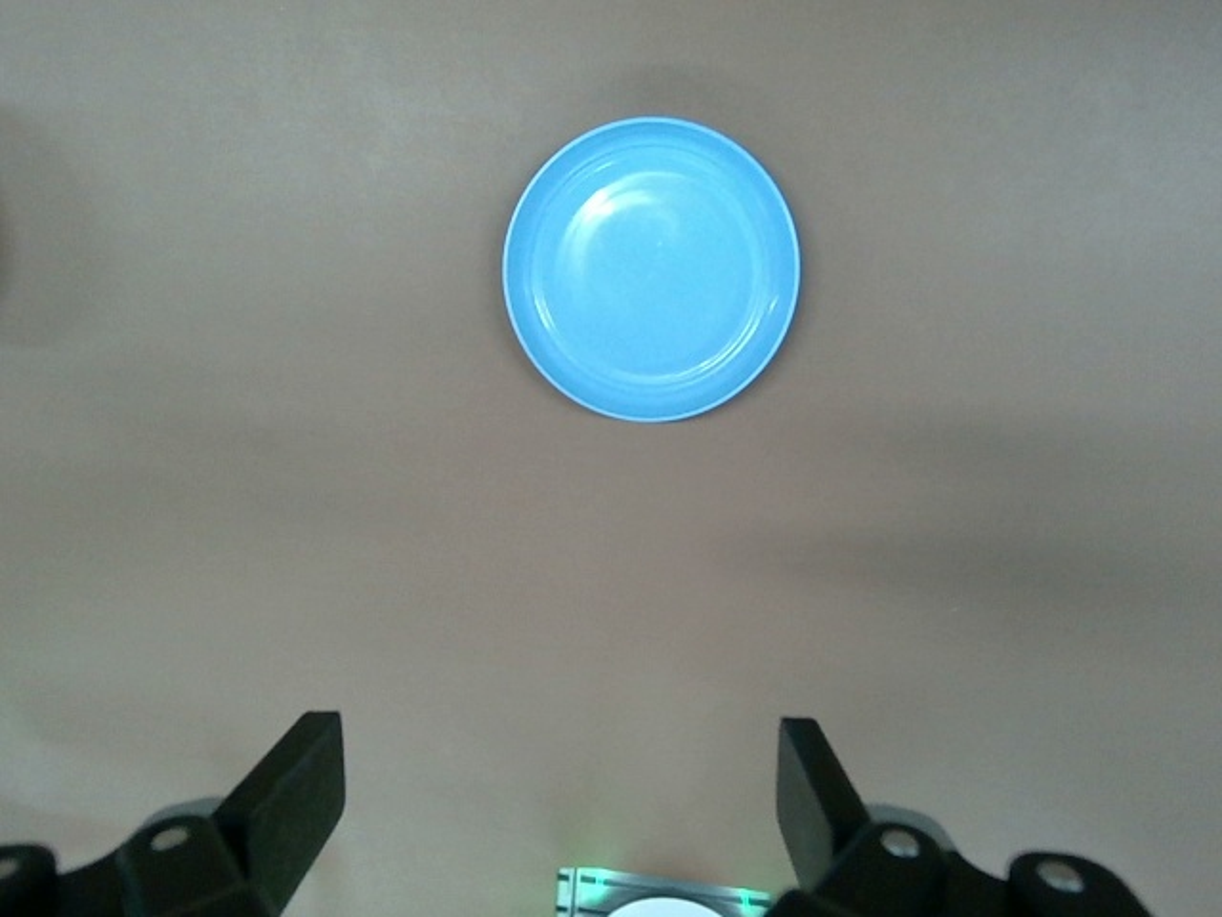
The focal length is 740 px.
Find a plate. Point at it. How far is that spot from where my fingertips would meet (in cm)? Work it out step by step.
Where the fingertips would meet: pixel (567, 730), depth ≈ 16.4 cm
Plate: pixel (655, 266), depth ≈ 50.8 cm
Ahead = object depth - fingertip depth = 50.8 - 16.4 = 34.4 cm
Right of the fingertips ≈ 3.8 cm
Down from the fingertips ≈ -19.4 cm
Total distance = √(ahead² + right² + down²) = √(34.4² + 3.8² + (-19.4)²) = 39.7 cm
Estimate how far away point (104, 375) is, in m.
0.566
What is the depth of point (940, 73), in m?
0.457
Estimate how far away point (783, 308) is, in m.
0.494
